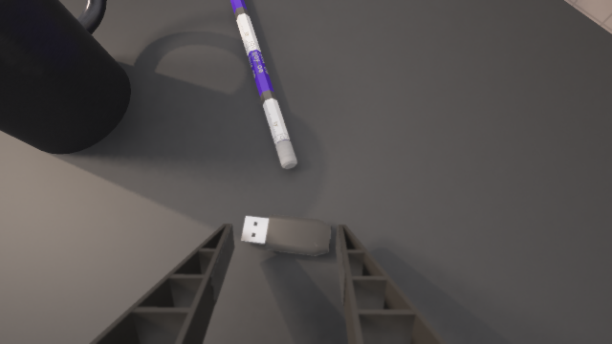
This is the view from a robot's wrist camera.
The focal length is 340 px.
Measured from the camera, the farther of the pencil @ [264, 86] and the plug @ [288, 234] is the pencil.
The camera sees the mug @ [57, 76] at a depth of 15.3 cm.
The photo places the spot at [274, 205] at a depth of 17.0 cm.
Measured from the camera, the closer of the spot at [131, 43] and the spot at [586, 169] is the spot at [586, 169].
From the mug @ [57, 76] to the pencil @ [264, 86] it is 9.5 cm.
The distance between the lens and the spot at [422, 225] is 16.1 cm.
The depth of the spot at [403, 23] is 20.3 cm.
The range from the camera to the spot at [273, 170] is 17.7 cm.
